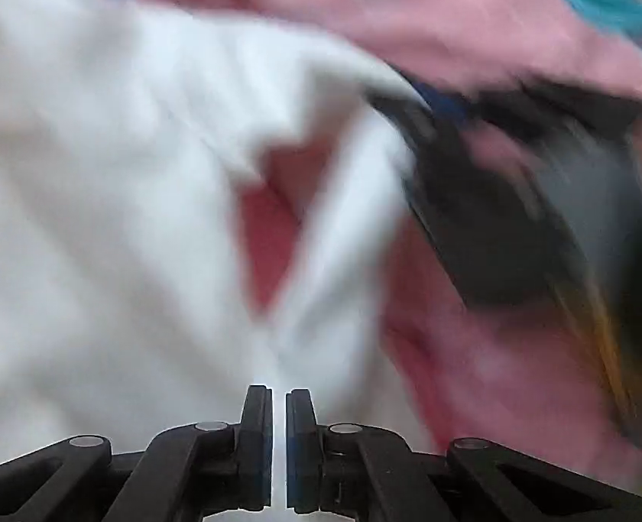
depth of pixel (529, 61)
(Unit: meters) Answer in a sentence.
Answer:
Measured from the camera, pixel (529, 61) is 0.297 meters away.
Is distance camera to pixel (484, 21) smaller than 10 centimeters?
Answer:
no
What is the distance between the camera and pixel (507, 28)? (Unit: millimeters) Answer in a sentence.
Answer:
From the viewpoint of this photo, pixel (507, 28) is 299 millimeters away.
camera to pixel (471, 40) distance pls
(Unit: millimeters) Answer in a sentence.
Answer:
The range from the camera to pixel (471, 40) is 304 millimeters.
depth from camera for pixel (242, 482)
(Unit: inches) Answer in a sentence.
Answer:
The distance between the lens and pixel (242, 482) is 3.8 inches.
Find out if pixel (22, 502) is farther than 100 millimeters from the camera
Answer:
no
